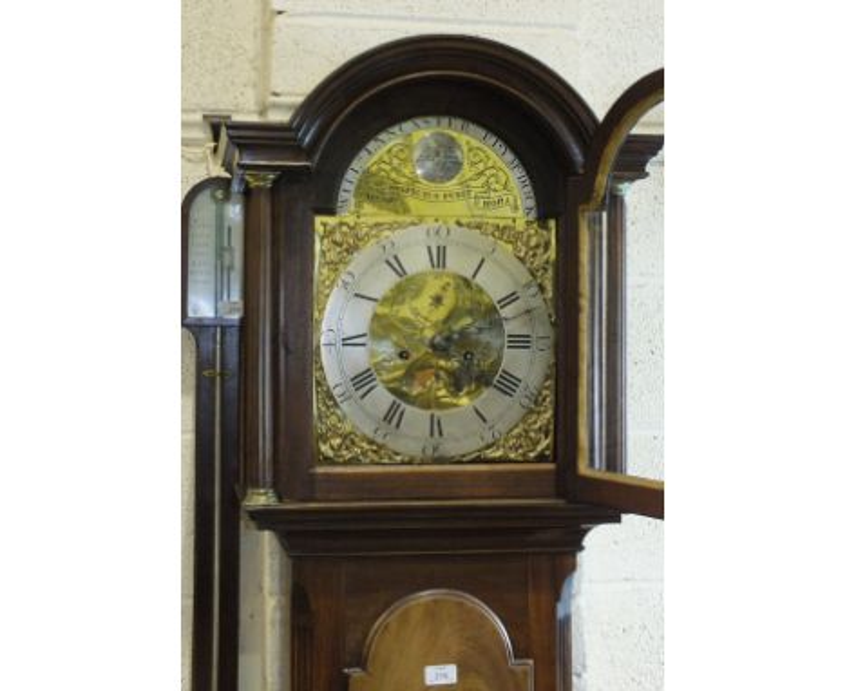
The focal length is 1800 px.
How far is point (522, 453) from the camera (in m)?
2.414
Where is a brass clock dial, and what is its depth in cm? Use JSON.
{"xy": [435, 340], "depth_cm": 239.7}
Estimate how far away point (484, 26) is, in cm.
252.6
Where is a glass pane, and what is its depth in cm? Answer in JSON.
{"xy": [647, 306], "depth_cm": 237.8}
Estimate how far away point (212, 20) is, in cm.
257.4
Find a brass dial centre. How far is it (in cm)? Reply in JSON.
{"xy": [437, 340], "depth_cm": 239.7}
